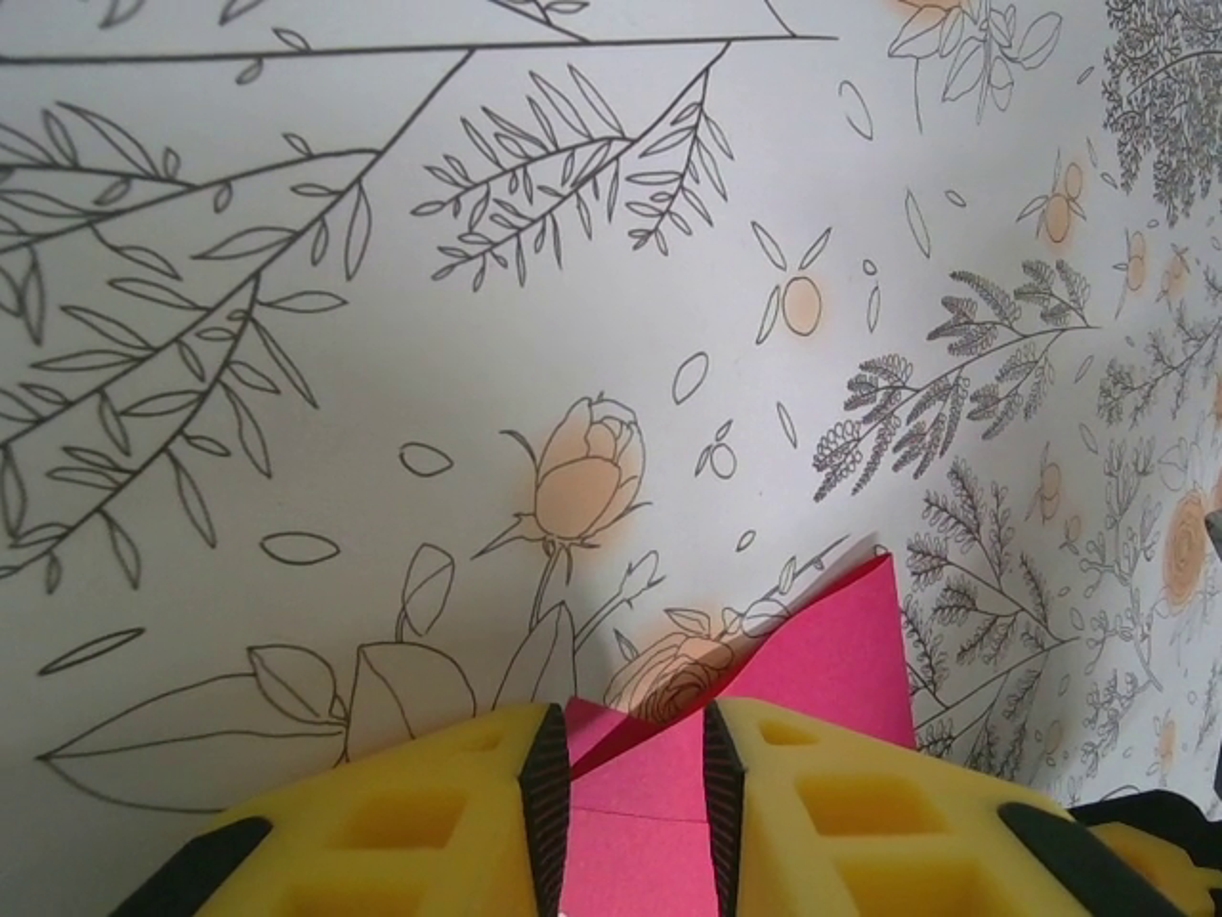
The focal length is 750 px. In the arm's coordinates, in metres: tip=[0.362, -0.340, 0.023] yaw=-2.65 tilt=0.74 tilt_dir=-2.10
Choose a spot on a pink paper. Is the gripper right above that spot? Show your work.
Pink paper: pixel (829, 667)
Where the gripper would land: (597, 712)
Gap right in the image: about 0.047 m
Gap up in the image: about -0.005 m, after correcting for the viewing angle (in raw pixels, the point is above the landing spot)
Image right, in the arm's axes = (cos(yaw), sin(yaw)) = (cos(-2.65), sin(-2.65)) = (-0.882, -0.472)
Image up, in the arm's axes = (-sin(yaw), cos(yaw)) = (0.472, -0.882)
Move = gap right * image right + gap up * image up = 0.047 * (-0.882, -0.472) + (-0.005) * (0.472, -0.882) = (-0.044, -0.018) m
New position = tip + move = (0.362, -0.340) + (-0.044, -0.018) = (0.318, -0.358) m
Distance to move = sqrt((-0.044)^2 + (-0.018)^2) = 0.048 m
Lined up (within 0.02 m)? 0.048 >= 0.02, so no
